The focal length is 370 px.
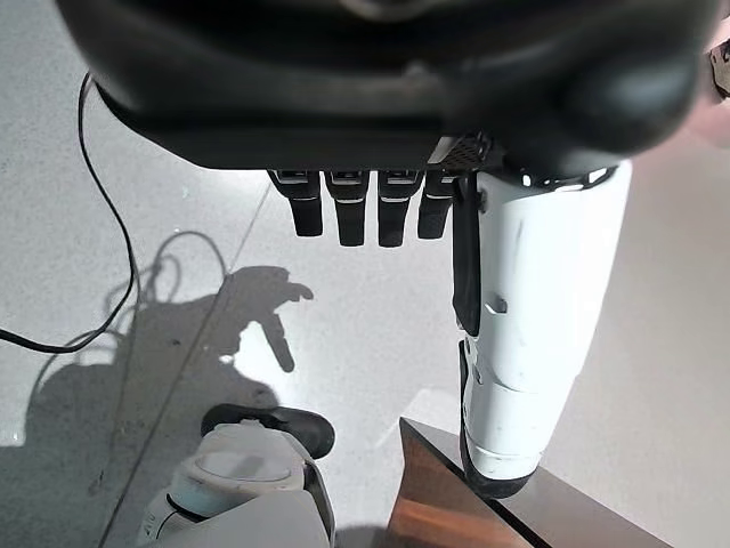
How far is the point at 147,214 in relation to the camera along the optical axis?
544mm

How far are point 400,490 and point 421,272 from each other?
0.36 meters

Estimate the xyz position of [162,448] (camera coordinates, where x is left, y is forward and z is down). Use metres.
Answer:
(0.283, 0.487, 0.233)

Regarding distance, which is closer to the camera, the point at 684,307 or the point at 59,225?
the point at 59,225

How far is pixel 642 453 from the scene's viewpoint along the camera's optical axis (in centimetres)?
76.5

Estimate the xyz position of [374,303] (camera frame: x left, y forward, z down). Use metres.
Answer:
(0.005, 0.638, 0.057)

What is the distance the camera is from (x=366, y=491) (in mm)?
559

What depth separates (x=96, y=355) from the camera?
485 mm

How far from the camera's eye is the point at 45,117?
0.53 m

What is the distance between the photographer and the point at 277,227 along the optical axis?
1.984ft

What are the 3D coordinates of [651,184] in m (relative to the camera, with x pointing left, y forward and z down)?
(-0.728, 0.987, -0.229)

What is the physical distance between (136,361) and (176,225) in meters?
0.20

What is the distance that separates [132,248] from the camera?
52.8 cm

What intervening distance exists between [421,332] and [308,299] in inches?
8.22

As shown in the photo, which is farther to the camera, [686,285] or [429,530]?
[686,285]

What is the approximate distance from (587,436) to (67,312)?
0.90 meters

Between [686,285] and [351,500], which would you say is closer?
[351,500]

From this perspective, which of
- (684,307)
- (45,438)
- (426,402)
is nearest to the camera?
(45,438)

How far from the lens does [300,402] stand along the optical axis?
1.823ft

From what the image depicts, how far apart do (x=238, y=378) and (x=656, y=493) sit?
849 millimetres

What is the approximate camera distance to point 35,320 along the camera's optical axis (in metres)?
0.47

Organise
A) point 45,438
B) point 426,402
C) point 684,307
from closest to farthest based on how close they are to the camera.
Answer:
1. point 45,438
2. point 426,402
3. point 684,307

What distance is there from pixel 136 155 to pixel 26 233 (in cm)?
17.5
